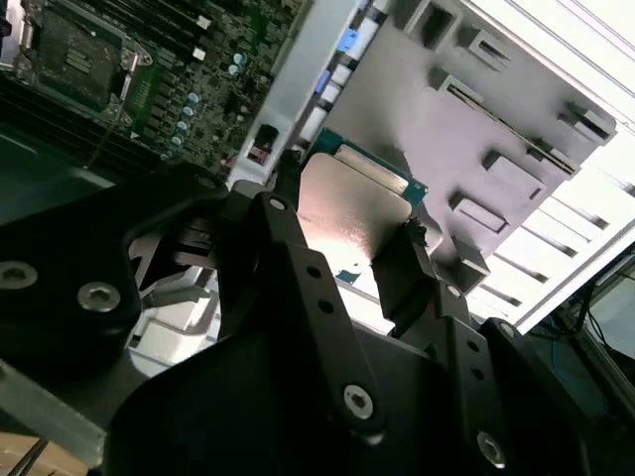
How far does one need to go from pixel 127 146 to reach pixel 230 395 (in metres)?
0.336

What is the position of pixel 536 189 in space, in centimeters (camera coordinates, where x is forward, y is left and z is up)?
(35.5, -20.0, 4.2)

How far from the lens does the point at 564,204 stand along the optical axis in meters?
0.381

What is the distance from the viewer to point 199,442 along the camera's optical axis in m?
0.054

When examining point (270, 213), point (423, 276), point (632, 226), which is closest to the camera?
point (270, 213)

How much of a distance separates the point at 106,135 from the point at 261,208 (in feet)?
0.981

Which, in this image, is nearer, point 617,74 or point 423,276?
point 423,276

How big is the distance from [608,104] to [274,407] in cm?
39.5

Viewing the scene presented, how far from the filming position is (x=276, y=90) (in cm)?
17.2

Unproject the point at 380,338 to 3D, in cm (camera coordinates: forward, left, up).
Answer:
(8.8, -1.4, -2.3)

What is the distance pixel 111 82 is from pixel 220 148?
99 millimetres

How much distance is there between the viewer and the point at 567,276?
423 millimetres

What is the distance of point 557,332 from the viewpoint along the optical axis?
115.7 centimetres

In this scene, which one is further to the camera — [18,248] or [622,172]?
[622,172]

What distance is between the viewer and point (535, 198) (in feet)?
1.209

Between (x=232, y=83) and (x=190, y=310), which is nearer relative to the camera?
(x=190, y=310)

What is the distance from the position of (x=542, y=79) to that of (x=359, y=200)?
0.876 ft

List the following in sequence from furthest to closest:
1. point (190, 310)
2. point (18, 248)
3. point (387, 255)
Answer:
point (190, 310)
point (387, 255)
point (18, 248)

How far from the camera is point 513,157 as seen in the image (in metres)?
0.351

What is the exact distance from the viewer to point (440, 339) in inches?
3.74

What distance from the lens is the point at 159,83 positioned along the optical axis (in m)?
0.317

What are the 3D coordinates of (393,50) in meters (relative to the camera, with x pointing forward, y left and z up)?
(0.310, -0.062, 0.148)

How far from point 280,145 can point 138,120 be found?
20.5cm
